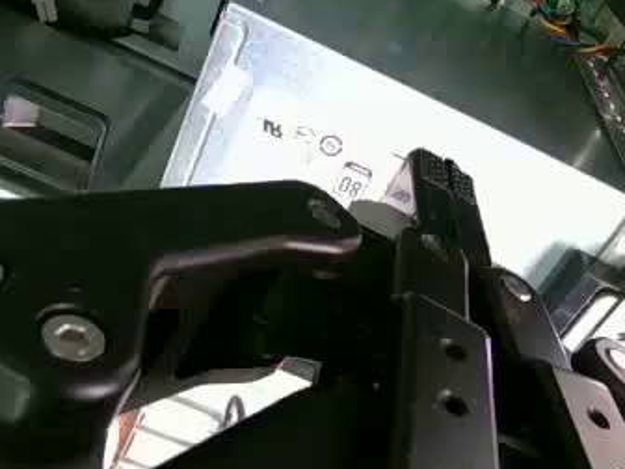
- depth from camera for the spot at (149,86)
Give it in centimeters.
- 34.8 centimeters
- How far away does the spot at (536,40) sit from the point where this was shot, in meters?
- 0.301 meters
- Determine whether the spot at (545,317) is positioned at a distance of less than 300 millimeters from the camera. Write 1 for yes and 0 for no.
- 1
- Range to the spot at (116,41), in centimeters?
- 36.2 centimeters
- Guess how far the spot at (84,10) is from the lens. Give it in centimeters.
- 35.5 centimeters
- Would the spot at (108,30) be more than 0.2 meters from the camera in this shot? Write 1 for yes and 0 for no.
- 1
